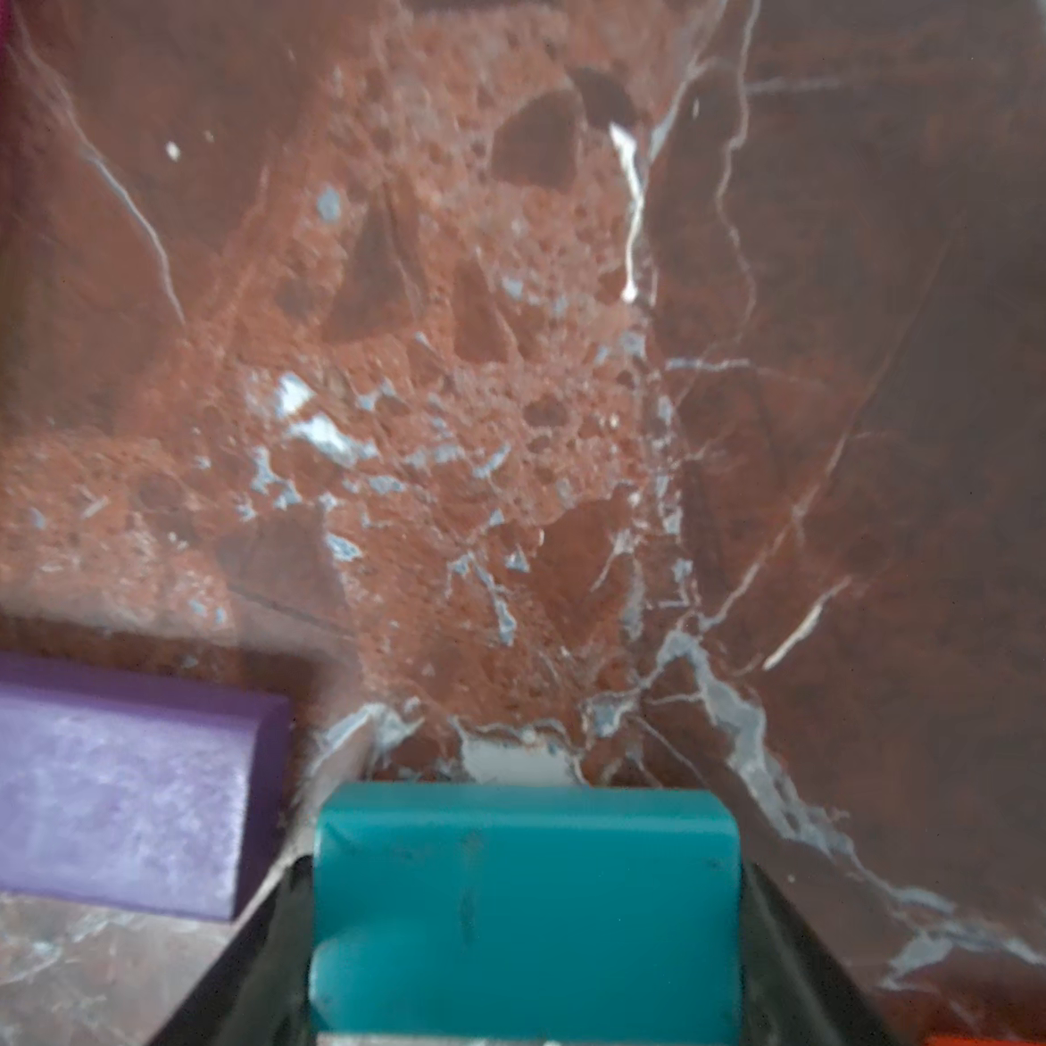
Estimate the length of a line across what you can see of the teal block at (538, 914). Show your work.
Real size ≈ 6.0 cm
Edge pixels: (315, 909), (737, 919)
Size in pixels = √((737 − 315)² + (919 − 909)²) = 422 px
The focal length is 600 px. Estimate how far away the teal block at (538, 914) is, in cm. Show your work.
Depth = focal length × real size ÷ size in pixels = 600 × 6.0 ÷ 422 = 8.5 cm
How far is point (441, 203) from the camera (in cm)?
10.1
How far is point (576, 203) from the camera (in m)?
0.101
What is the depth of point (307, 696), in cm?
10.2
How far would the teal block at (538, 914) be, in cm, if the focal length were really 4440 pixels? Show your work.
Depth = focal length × real size ÷ size in pixels = 4440 × 6.0 ÷ 422 = 63.1 cm
